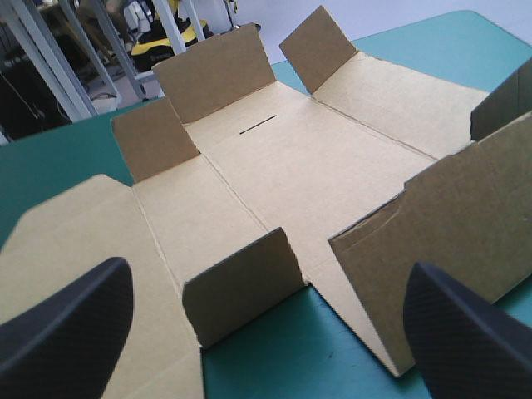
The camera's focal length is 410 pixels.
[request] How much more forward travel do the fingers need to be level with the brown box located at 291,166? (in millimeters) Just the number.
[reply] 342
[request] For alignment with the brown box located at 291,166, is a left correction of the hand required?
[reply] No
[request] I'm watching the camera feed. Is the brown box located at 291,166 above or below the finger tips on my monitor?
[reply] Above
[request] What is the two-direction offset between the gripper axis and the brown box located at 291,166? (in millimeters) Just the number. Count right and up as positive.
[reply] [28, -78]
